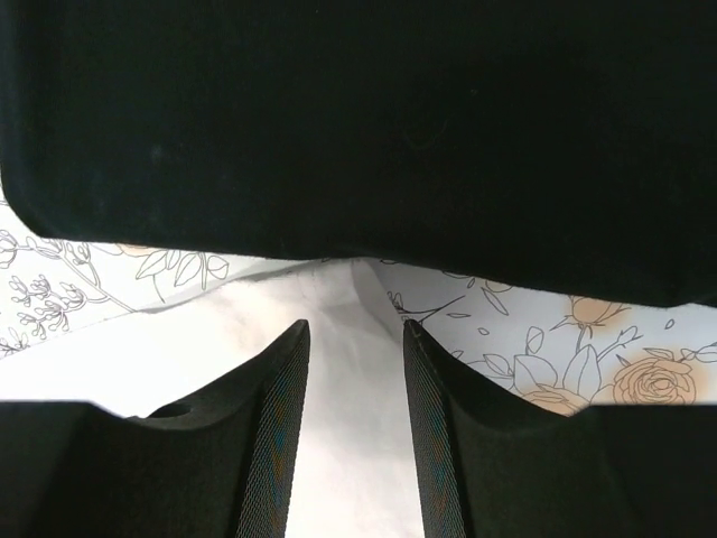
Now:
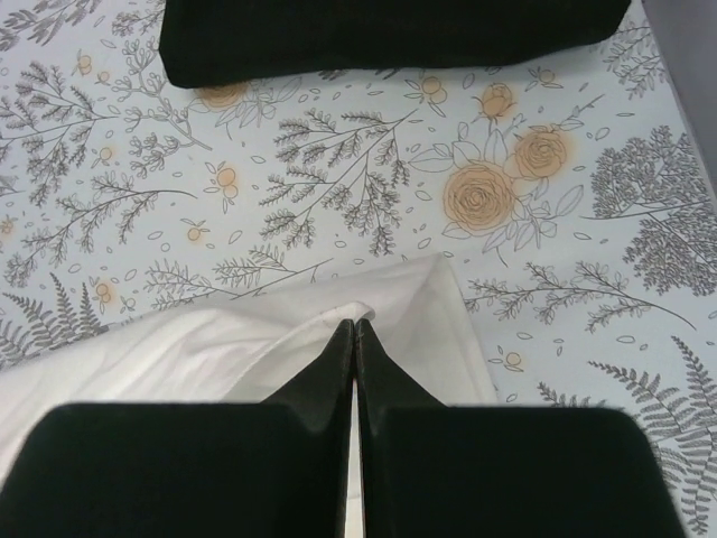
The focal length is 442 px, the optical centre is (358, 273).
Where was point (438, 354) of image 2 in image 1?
out of view
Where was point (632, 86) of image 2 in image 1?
out of view
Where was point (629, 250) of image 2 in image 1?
out of view
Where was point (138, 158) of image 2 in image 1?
[27, 309]
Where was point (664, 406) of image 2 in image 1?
out of view
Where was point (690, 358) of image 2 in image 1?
out of view
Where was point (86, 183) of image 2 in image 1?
out of view
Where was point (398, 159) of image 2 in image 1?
hidden
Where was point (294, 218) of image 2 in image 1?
hidden
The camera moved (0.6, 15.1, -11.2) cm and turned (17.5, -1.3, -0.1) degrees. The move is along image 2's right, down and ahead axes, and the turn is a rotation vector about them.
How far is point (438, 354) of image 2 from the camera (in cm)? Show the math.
In image 1: out of view, so can't triangulate
Depth ≈ 24.2 cm
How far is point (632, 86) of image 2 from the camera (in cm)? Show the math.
In image 1: out of view, so can't triangulate
Depth ≈ 23.4 cm
